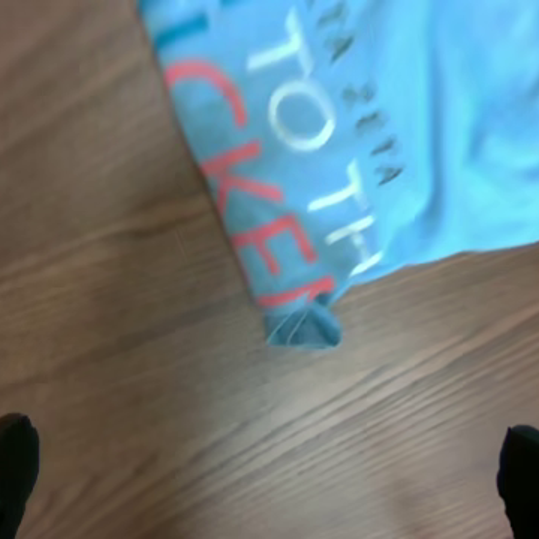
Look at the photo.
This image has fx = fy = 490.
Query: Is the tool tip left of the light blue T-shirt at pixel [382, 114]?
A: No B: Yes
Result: B
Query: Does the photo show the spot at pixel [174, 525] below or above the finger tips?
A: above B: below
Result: B
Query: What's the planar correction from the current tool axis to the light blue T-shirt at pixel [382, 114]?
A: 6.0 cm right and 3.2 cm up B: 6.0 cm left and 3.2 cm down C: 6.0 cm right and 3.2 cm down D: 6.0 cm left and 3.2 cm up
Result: A
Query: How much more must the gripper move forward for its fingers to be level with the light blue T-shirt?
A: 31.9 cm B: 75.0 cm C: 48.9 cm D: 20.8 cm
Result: D
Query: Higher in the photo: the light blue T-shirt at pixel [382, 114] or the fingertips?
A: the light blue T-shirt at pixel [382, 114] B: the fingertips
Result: A
